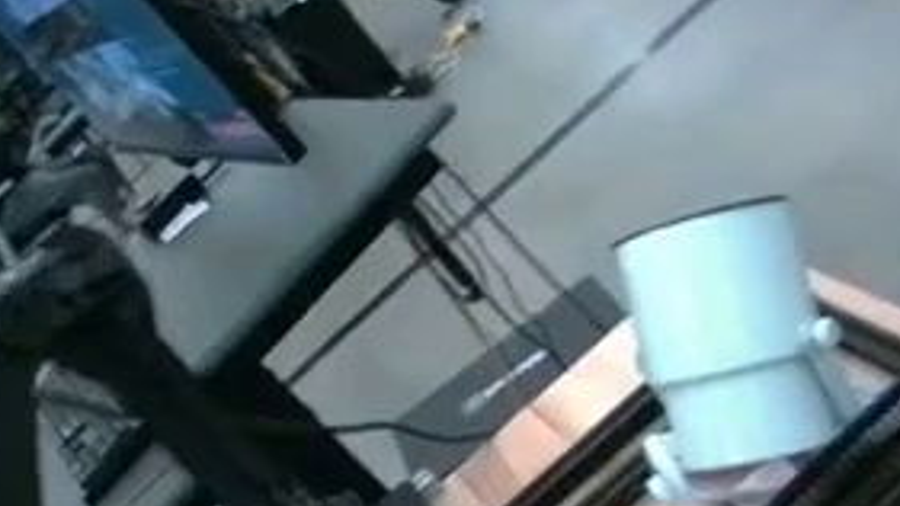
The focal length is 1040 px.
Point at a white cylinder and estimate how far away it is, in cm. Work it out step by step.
Location: (725, 309)
Opposite edges: (697, 216), (758, 459)
Size in the image = √((758 - 697)² + (459 - 216)²) = 251 px
True size ≈ 14.8 cm
Depth = focal length × true size / size in the image = 1040 × 14.8 / 251 = 61.3 cm
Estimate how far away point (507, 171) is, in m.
3.14
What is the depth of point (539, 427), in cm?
89.5
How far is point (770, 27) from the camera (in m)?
2.73
